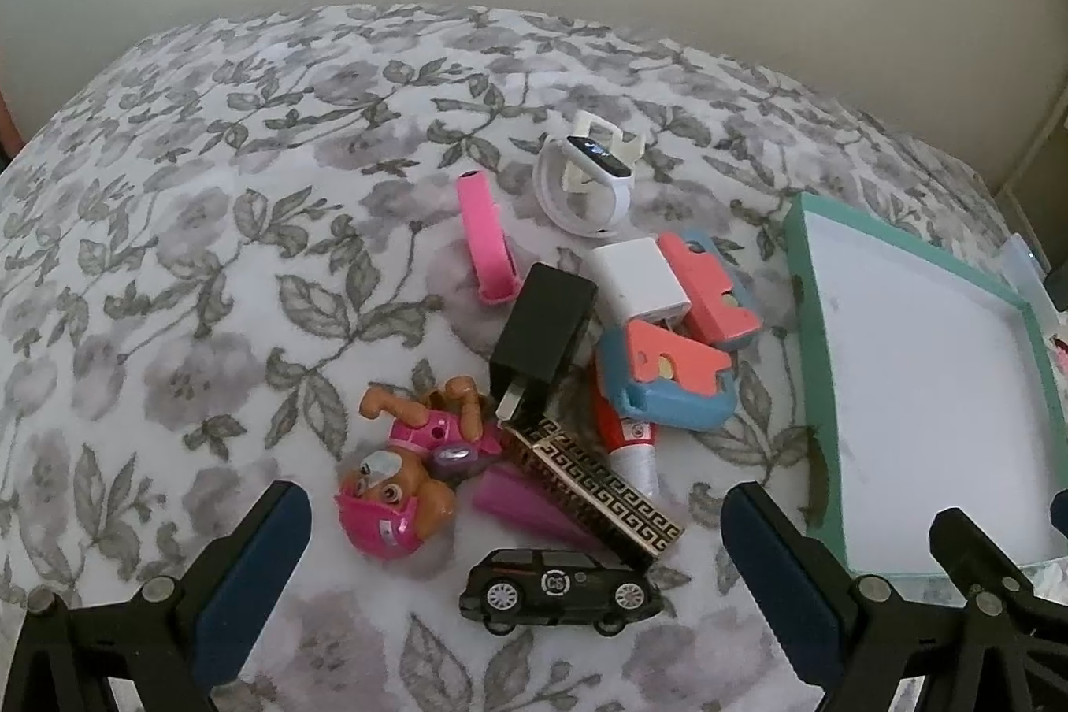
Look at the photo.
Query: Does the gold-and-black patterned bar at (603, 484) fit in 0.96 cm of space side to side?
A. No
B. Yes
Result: A.
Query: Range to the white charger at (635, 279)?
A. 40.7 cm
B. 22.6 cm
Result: B.
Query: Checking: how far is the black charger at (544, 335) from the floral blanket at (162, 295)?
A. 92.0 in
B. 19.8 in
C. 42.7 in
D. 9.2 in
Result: D.
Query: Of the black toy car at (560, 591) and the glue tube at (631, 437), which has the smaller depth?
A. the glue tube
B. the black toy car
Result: B.
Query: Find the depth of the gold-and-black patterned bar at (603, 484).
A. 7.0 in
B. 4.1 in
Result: A.
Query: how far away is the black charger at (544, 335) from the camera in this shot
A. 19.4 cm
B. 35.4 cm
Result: A.
